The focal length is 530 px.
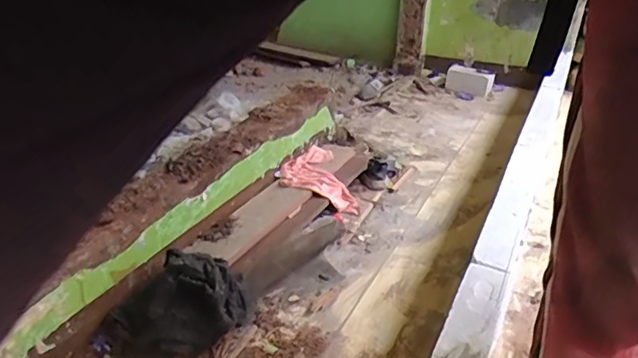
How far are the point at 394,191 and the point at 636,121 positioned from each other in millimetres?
1203

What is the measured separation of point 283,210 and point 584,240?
94.7cm

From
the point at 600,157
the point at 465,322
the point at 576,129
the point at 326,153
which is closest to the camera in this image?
the point at 600,157

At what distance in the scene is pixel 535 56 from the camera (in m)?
0.605

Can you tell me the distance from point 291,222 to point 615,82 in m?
0.974

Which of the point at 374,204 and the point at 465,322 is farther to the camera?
the point at 374,204

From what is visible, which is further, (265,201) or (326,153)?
(326,153)

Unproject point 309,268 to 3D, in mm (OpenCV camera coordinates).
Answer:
(-22, 220, 1296)

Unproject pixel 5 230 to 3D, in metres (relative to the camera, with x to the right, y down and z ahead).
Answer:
(-0.085, 0.014, 0.142)

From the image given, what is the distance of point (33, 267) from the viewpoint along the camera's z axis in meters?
0.154

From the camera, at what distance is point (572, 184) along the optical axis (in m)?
0.582

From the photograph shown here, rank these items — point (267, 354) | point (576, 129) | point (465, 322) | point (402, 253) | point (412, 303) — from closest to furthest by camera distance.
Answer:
point (576, 129) < point (465, 322) < point (267, 354) < point (412, 303) < point (402, 253)

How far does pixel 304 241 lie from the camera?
1304mm

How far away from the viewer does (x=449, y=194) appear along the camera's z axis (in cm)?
168.5

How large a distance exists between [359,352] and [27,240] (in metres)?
0.987

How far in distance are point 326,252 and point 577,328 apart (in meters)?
0.826

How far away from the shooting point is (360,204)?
1.583 meters

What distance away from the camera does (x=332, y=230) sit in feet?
4.445

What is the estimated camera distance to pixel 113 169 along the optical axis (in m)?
0.173

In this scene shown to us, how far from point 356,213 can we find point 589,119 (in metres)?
1.047

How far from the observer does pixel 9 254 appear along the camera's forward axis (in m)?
0.146

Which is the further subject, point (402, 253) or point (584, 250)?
point (402, 253)

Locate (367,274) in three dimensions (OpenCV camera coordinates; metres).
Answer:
(0.119, 0.236, 1.293)
